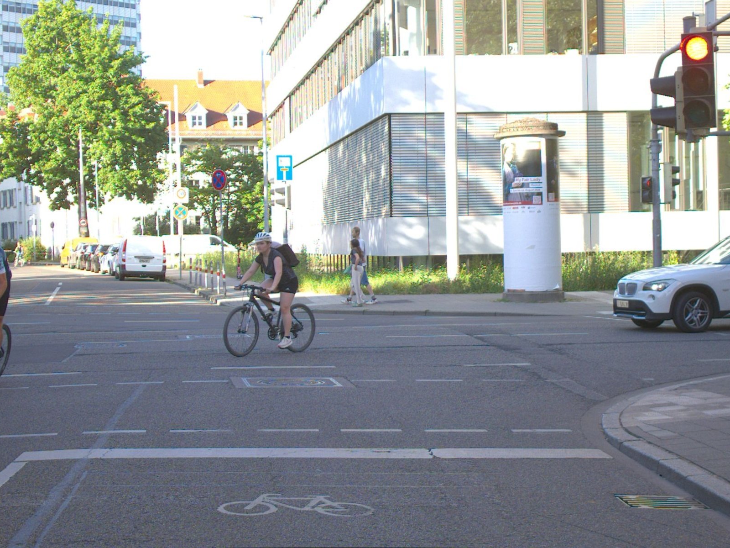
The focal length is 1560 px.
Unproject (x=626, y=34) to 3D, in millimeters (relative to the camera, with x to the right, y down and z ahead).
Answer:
(7974, -7263, 47849)

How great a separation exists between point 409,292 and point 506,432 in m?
27.4

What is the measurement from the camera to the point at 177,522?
863cm

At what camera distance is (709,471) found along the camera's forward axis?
10.5 m

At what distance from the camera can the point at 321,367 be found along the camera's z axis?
18.6m

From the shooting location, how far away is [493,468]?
11.0 m

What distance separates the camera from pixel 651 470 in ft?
36.2

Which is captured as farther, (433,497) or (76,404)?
(76,404)

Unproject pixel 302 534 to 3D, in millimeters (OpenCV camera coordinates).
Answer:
(-335, 1392, 8426)

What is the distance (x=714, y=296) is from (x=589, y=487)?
14781 mm

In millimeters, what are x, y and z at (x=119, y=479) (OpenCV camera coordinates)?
(-1603, 1333, 10180)

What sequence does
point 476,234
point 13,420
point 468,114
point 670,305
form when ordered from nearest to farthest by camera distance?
point 13,420 < point 670,305 < point 468,114 < point 476,234

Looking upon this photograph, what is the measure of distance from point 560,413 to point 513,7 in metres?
39.4

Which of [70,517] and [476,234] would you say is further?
[476,234]

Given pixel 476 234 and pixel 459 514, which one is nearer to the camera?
pixel 459 514

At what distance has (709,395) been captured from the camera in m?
15.4

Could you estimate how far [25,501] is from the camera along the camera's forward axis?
9.41 meters

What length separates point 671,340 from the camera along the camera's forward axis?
22746mm

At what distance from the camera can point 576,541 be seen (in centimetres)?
836

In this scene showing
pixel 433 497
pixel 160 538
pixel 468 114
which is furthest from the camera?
pixel 468 114

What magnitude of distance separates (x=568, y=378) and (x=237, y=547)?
9.92m

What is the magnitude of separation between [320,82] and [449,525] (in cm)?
6380

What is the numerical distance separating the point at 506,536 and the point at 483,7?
148 ft
